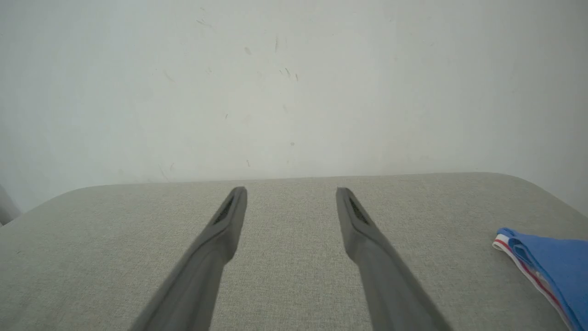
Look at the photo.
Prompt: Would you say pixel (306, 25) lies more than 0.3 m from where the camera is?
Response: yes

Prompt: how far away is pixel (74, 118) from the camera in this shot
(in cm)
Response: 61 cm

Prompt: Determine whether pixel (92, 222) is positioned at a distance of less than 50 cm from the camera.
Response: yes

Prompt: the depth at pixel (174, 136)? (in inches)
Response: 23 in

